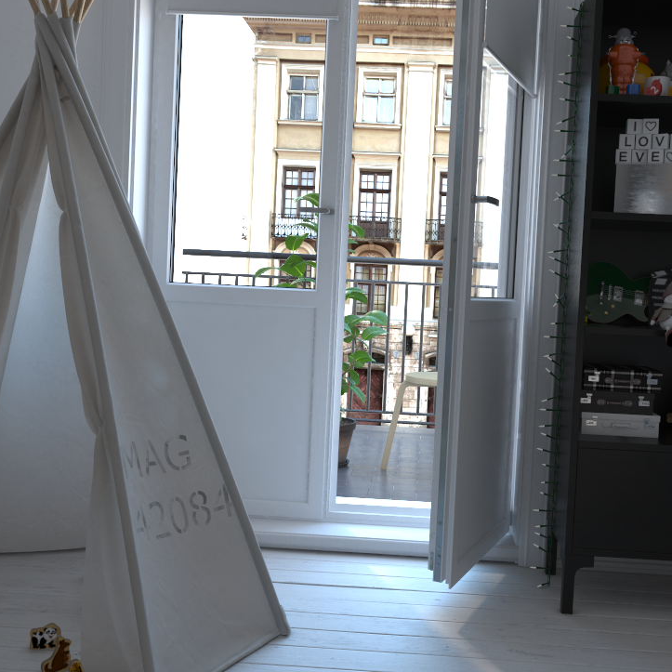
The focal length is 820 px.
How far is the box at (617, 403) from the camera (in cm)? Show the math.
Opposite edges: (579, 401), (653, 404)
Physical span ≈ 21.1 cm
Span in the image = sqrt((653 - 579)^2 + (404 - 401)^2) = 74 px
Depth = focal length * physical span / span in the image = 820 * 21.1 / 74 = 233.8 cm
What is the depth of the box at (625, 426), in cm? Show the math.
Opposite edges: (581, 424), (658, 427)
Physical span ≈ 22.1 cm
Span in the image = sqrt((658 - 581)^2 + (427 - 424)^2) = 77 px
Depth = focal length * physical span / span in the image = 820 * 22.1 / 77 = 235.4 cm
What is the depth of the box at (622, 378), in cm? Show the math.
Opposite edges: (582, 376), (660, 379)
Physical span ≈ 22.4 cm
Span in the image = sqrt((660 - 582)^2 + (379 - 376)^2) = 78 px
Depth = focal length * physical span / span in the image = 820 * 22.4 / 78 = 235.5 cm
